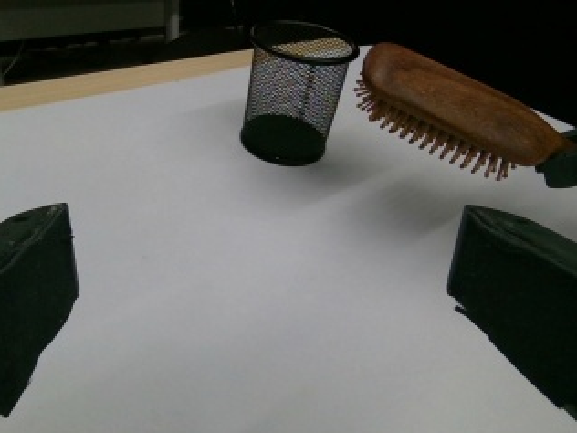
(1) Supposing the image were spun a quarter turn twice, would the wooden hairbrush lie to the left or right of the cup?
Solution: left
(2) To set a cup down as far from the wooden hairbrush as possible, which side of the image should it go on, right or left?
Solution: left
